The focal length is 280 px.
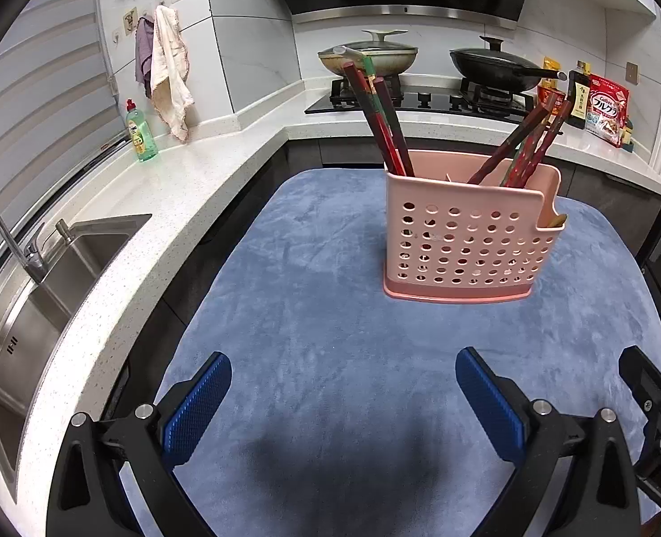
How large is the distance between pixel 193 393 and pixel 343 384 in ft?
0.586

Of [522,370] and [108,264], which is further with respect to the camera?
[108,264]

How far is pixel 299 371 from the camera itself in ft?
0.821

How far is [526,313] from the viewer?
253 mm

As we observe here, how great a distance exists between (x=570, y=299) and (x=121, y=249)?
64.9 centimetres

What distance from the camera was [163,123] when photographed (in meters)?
0.664

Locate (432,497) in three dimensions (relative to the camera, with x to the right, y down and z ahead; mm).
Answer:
(79, 183, 152)

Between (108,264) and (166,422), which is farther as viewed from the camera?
(108,264)

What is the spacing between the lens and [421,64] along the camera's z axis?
2.809 feet

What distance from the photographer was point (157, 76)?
488mm

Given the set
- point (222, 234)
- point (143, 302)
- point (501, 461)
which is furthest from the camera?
point (222, 234)

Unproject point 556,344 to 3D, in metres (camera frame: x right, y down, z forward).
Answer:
(0.247, 0.084, 0.218)

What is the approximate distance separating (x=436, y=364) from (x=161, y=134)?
954 millimetres

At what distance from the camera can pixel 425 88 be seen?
2.752ft

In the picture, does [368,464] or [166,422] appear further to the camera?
[368,464]

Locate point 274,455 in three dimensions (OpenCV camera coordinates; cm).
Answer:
(-5.0, 16.1, 19.4)

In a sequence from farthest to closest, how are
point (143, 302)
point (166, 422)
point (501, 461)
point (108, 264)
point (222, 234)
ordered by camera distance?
point (222, 234) → point (108, 264) → point (143, 302) → point (501, 461) → point (166, 422)

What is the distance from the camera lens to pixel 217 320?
0.995ft

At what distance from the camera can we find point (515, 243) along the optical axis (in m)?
0.214

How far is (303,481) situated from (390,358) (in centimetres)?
14.0

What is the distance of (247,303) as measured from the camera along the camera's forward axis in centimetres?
31.6

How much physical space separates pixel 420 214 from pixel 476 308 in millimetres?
136

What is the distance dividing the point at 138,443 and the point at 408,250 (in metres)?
0.244
